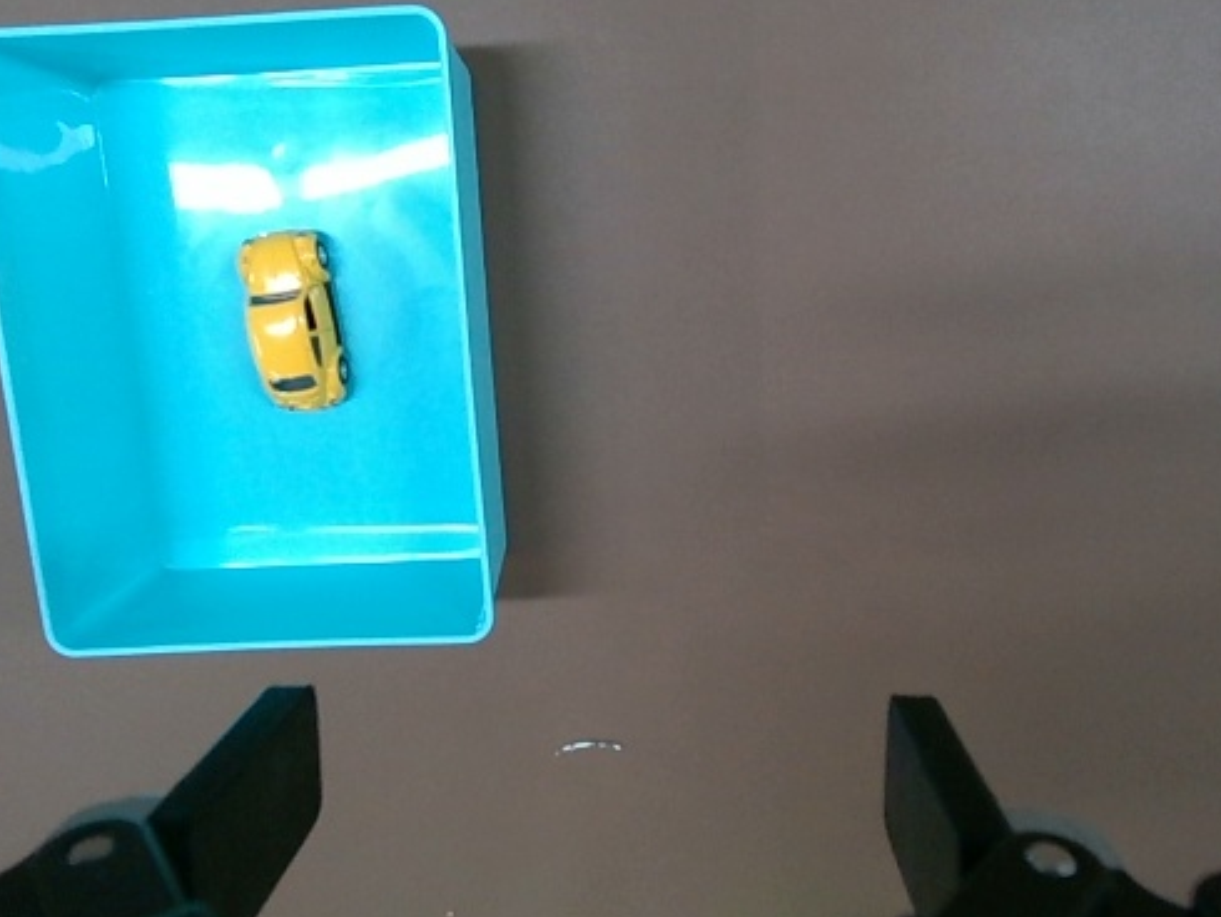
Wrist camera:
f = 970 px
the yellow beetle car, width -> Around 49 mm.
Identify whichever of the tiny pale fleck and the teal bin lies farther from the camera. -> The tiny pale fleck.
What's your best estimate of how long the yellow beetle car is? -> Around 103 mm.
